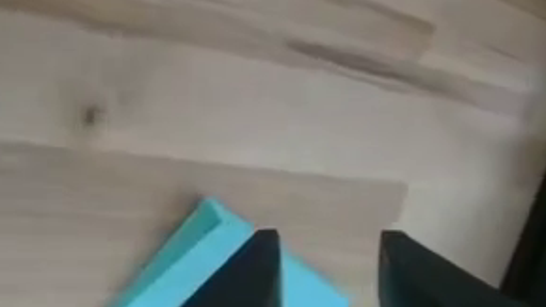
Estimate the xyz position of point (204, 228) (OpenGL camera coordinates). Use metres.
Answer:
(-0.021, -0.023, -0.189)

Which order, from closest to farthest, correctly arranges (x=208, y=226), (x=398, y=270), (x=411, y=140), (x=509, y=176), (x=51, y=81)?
(x=398, y=270)
(x=51, y=81)
(x=208, y=226)
(x=411, y=140)
(x=509, y=176)

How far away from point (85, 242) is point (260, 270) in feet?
0.337

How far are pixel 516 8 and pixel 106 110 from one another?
0.150 m

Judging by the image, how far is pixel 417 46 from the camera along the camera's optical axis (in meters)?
0.205

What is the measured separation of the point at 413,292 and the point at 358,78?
120 millimetres

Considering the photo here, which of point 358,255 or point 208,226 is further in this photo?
point 358,255

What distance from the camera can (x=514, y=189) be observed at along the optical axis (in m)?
0.254

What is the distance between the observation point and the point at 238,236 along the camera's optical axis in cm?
19.5

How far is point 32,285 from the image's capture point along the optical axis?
172 millimetres

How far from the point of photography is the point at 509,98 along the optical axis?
23.4 cm

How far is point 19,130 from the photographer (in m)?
0.156

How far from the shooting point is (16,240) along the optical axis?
0.165m

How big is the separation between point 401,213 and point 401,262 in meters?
0.139

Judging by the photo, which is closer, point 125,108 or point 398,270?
point 398,270

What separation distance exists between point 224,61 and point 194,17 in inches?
0.60

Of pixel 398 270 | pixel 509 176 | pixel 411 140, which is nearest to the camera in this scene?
pixel 398 270

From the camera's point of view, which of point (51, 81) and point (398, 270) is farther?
point (51, 81)

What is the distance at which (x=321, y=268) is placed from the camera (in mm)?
219

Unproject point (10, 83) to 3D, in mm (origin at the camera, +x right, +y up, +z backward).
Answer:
(-64, 17, -152)

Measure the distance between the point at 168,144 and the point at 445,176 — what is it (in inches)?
4.39

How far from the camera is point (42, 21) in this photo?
0.150 metres

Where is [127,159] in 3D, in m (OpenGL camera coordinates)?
(-0.040, -0.002, -0.172)
